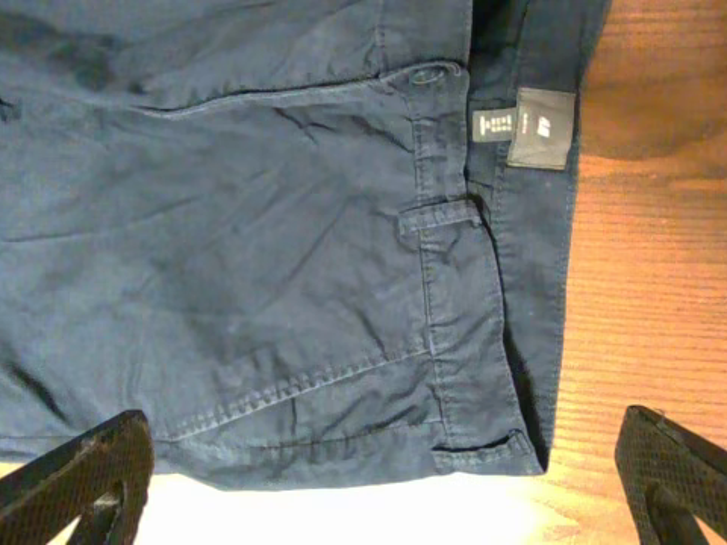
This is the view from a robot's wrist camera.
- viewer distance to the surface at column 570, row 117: 25.2 centimeters
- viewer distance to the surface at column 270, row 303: 29.2 centimeters
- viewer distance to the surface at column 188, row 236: 30.4 centimeters
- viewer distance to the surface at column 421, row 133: 27.0 centimeters
